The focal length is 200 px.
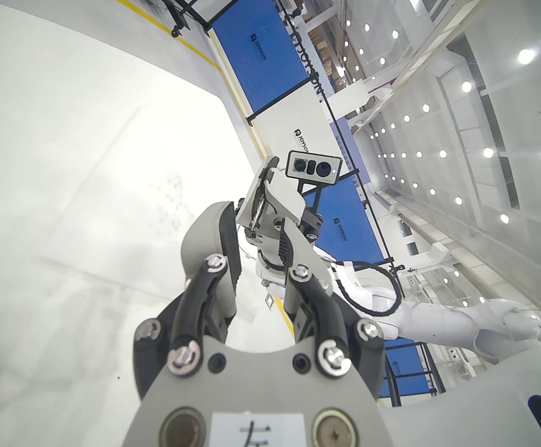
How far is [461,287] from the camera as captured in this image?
17.749 feet

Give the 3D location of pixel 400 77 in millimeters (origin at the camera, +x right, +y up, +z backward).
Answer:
(4346, 4624, -6053)

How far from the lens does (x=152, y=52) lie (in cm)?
150.7

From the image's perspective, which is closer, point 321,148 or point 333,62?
point 321,148

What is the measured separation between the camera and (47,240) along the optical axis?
0.599 ft

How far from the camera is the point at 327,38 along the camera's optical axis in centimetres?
702.8

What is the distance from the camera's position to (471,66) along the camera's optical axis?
4334 mm

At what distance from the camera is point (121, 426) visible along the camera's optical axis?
185mm

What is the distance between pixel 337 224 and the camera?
3028 millimetres

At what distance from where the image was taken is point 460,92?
480.3 cm

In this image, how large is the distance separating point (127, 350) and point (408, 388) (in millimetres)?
4627

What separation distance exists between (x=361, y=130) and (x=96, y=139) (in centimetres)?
912.7

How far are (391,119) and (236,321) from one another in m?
9.418

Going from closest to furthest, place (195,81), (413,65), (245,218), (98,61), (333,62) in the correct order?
(245,218) → (98,61) → (195,81) → (413,65) → (333,62)

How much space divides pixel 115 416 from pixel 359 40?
1012.9 centimetres

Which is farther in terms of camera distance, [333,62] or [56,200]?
[333,62]

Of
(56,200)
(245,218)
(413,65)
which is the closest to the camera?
(245,218)

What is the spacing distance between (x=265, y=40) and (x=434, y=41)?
5.073 meters

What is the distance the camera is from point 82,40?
270 millimetres

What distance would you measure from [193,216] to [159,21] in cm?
245.1

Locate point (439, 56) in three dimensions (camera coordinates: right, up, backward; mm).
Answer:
(4992, 4702, -5141)

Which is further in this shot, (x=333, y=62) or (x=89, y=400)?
(x=333, y=62)

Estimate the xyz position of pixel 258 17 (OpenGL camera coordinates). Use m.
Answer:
(-0.061, 2.743, -2.545)
